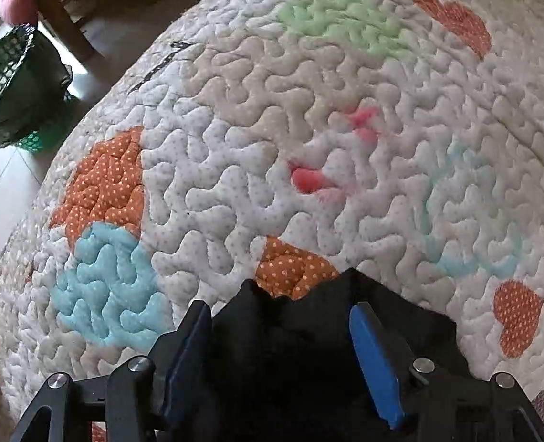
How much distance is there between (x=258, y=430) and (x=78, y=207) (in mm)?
182

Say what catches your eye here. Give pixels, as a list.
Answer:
- green mesh basket [12, 88]
- pants [308, 331]

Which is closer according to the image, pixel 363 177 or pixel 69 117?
pixel 363 177

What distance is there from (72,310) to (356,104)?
0.233 m

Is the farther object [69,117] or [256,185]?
[69,117]

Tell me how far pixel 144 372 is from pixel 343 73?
19.4 cm

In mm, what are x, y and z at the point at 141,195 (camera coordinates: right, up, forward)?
(-82, 16, 170)

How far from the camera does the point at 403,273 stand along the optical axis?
161mm

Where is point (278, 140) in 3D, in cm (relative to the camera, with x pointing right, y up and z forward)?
(0.4, 4.7, 16.8)

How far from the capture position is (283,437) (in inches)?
4.40

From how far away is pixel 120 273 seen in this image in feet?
0.536

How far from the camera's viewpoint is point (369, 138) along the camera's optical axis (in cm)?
16.9

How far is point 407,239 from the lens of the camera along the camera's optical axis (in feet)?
0.537

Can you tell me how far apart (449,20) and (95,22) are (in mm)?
929

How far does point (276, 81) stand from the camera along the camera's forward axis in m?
0.175

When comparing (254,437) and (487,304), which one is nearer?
(254,437)

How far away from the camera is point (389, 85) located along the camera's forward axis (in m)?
0.173

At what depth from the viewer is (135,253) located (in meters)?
0.165
